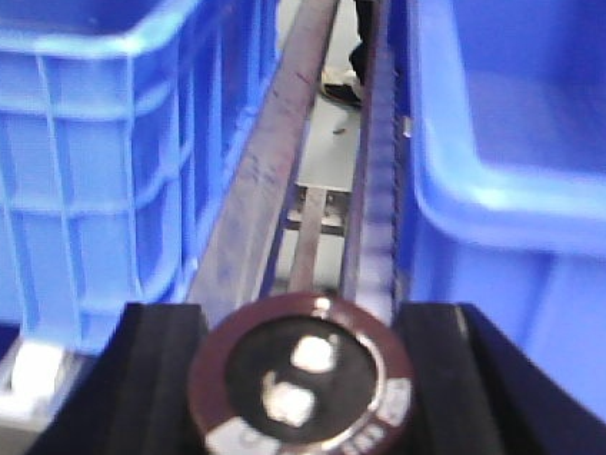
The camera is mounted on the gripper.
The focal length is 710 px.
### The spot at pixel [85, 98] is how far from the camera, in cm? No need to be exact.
28

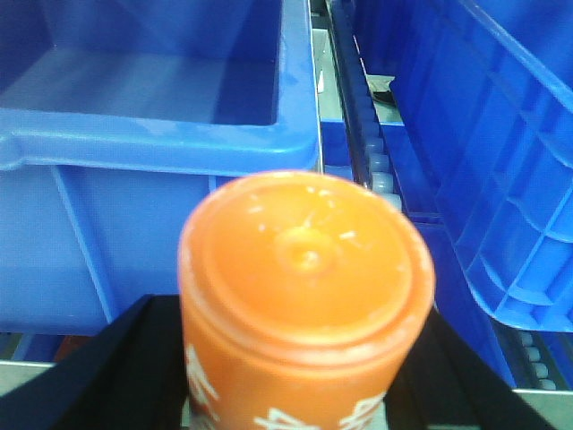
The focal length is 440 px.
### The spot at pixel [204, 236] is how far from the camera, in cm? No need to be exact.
8

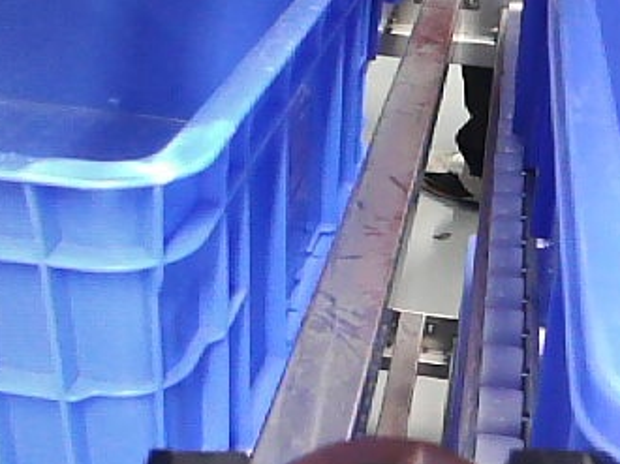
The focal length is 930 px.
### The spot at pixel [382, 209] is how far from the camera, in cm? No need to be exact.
55

